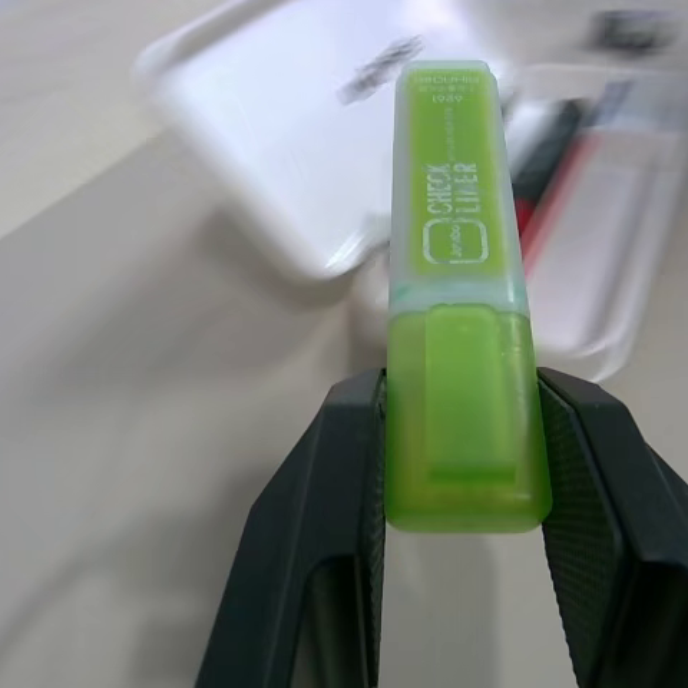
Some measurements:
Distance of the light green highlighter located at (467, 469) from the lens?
8.0 centimeters

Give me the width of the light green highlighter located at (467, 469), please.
2.3 centimeters

